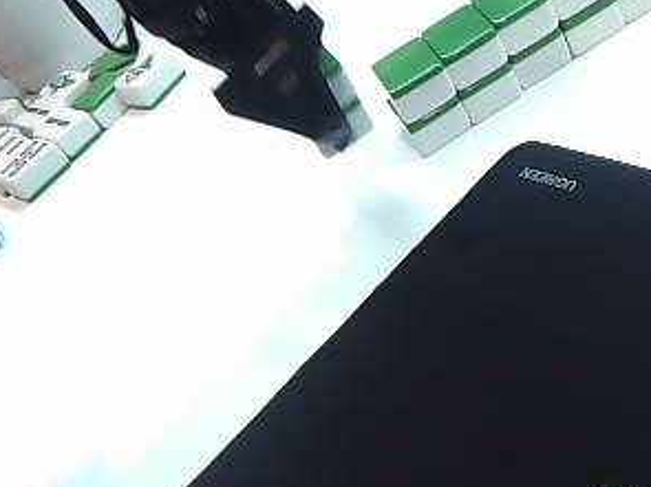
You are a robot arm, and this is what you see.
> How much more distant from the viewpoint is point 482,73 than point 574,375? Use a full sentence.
Point 482,73 is farther from the camera than point 574,375 by 6.2 in.
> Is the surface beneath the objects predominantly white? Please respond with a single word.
Yes
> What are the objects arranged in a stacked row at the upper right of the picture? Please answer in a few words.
Green and white mahjong tiles
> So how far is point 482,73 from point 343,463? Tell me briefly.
The 3D distance between point 482,73 and point 343,463 comes to 9.4 in.
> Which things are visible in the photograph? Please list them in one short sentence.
The photograph shows green and white tiles, a black gripper, a flat black object bearing a brand name, and part of a pale object with a dark cable on a white surface.
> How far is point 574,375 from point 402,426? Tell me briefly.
Point 574,375 and point 402,426 are 3.0 in apart.
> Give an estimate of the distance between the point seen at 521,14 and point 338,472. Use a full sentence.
The segment joining the point seen at 521,14 and point 338,472 has a length of 10.5 in.
